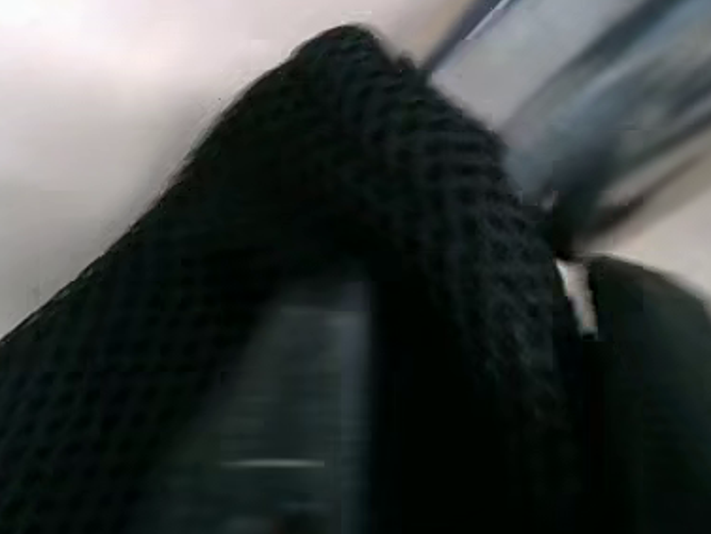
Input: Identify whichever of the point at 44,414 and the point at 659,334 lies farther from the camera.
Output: The point at 44,414
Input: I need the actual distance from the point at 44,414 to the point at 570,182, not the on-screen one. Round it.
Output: Around 6 cm
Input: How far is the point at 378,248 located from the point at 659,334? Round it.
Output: Around 3 cm
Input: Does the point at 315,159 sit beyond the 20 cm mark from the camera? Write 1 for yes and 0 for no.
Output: 0
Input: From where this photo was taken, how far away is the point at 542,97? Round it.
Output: Around 8 cm
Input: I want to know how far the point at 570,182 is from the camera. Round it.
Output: Around 8 cm
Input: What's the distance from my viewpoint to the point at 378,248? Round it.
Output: Around 7 cm
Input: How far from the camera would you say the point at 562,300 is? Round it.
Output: Around 7 cm
